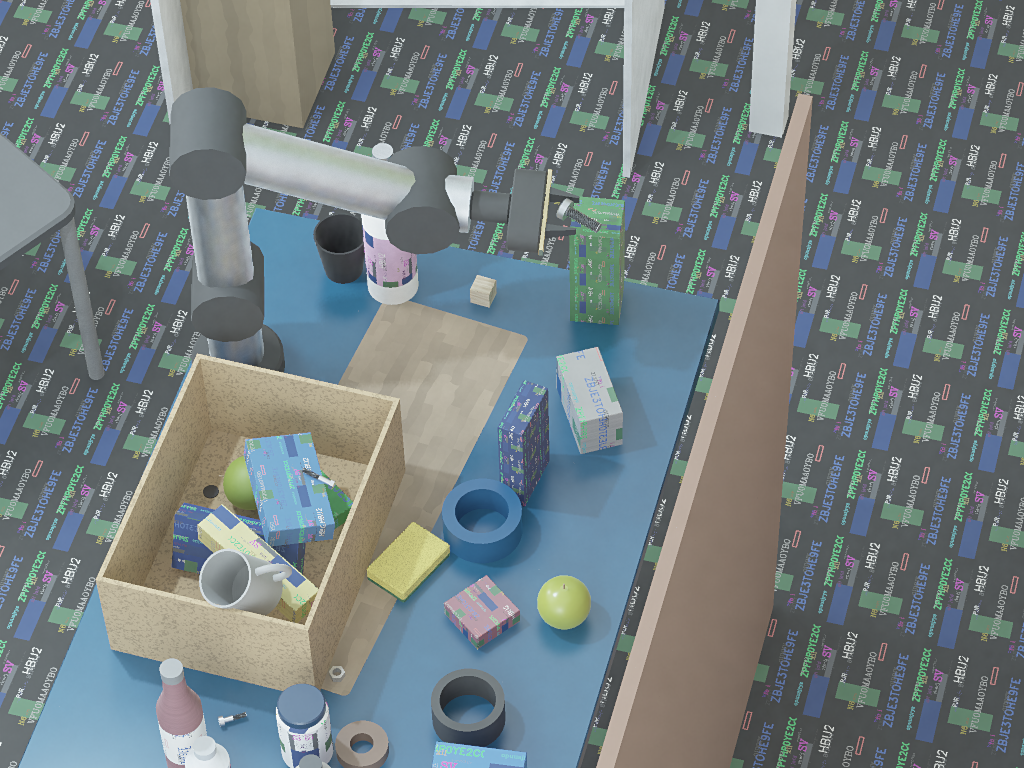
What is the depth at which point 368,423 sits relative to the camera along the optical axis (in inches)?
178.63

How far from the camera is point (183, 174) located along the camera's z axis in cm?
431.0

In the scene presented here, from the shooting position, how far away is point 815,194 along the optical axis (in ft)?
19.595

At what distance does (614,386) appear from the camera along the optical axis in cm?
470.1

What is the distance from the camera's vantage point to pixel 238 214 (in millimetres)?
4427

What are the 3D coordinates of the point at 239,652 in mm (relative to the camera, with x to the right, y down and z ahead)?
(-368, 363, 4345)

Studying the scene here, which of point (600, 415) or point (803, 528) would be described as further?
point (803, 528)

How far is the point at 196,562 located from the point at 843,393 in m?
1.599

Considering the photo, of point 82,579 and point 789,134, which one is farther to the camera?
point 82,579

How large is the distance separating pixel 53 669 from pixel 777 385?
1400mm

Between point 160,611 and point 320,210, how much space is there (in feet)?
5.816

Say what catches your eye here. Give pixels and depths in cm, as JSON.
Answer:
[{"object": "block", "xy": [483, 291], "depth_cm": 477.6}, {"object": "bottle", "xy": [178, 714], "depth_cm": 419.0}]

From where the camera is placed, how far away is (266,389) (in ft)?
14.910

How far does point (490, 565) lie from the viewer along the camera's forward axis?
14.803 ft

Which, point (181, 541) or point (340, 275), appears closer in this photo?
point (181, 541)

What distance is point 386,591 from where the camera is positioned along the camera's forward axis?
176.61 inches

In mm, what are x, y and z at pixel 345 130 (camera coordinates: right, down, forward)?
(-315, -480, 6095)

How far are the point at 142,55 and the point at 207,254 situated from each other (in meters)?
1.833
